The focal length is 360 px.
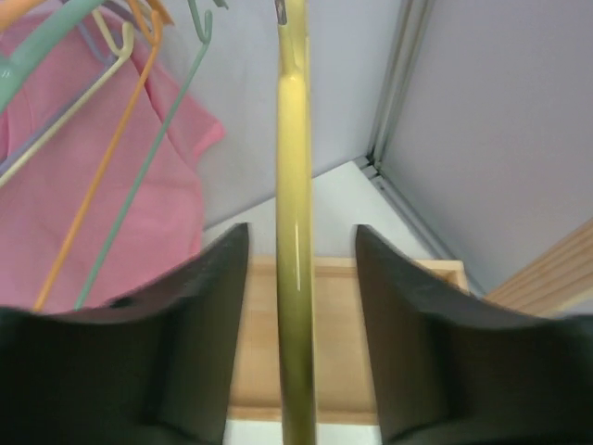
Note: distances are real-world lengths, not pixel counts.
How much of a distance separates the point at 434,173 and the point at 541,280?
298mm

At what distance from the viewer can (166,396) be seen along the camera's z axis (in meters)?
0.064

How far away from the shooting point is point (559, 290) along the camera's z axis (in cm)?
30.2

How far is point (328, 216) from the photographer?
2.465 ft

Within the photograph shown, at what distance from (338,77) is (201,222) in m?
0.280

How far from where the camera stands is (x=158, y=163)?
0.383 m

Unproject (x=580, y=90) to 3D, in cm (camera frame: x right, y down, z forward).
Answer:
(28.7, -14.2, 36.5)

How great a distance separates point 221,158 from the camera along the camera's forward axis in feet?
1.638

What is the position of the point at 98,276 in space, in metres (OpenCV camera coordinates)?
(-0.228, 0.055, 0.398)

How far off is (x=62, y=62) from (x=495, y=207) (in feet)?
1.757

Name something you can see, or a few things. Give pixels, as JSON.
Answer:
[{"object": "bare yellow hanger", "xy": [295, 233]}]

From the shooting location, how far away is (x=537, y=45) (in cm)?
38.2

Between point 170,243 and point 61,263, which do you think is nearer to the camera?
point 61,263

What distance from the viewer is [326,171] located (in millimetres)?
648

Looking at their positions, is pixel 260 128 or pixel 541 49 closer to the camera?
pixel 541 49

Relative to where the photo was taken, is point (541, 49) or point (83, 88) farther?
point (541, 49)

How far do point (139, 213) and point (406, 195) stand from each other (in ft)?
1.570

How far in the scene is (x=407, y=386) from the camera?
0.264 feet
